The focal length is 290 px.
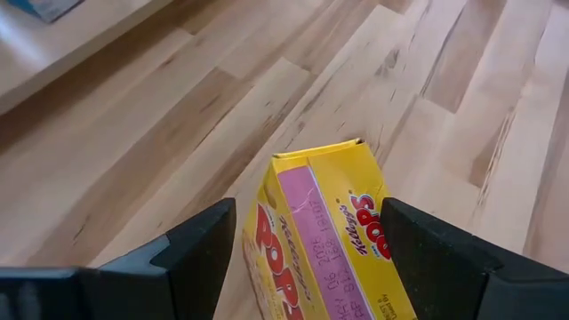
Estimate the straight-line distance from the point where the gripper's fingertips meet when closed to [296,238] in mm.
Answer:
13

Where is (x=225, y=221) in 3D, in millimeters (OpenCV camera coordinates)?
(-19, 19, 91)

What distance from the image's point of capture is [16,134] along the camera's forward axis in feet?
0.778

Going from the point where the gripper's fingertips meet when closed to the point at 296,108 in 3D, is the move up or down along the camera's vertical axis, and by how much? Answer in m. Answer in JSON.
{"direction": "up", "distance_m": 0.069}

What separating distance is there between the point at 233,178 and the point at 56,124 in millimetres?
160

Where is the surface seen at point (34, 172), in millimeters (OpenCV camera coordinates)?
(-200, 8, 226)

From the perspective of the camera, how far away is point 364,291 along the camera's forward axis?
3.74 inches

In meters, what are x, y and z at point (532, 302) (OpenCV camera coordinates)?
(0.043, 0.024, 0.049)

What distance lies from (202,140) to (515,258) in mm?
224

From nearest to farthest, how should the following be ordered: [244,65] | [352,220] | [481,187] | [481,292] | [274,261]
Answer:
[481,292] → [352,220] → [274,261] → [481,187] → [244,65]

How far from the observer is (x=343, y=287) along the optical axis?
0.094 meters

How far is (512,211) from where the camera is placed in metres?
0.239

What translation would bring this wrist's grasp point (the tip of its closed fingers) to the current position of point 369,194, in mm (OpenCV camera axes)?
(22, -7, 1)

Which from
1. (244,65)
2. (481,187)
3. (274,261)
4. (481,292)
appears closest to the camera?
(481,292)

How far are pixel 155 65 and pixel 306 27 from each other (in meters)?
0.159

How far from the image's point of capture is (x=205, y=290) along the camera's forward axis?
0.251 feet

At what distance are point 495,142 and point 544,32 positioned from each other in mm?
176

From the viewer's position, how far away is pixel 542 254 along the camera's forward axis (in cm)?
22.6

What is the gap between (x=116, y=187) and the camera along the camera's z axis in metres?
0.225

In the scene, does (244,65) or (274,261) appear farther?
(244,65)

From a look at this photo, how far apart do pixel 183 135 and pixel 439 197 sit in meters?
0.222

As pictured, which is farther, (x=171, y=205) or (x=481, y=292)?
(x=171, y=205)

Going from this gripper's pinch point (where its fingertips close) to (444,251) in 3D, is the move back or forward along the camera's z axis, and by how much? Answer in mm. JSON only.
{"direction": "back", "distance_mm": 38}

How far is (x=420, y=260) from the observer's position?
0.082 m

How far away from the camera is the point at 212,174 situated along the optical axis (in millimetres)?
235

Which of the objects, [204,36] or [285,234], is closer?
[285,234]

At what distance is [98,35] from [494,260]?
28.5 centimetres
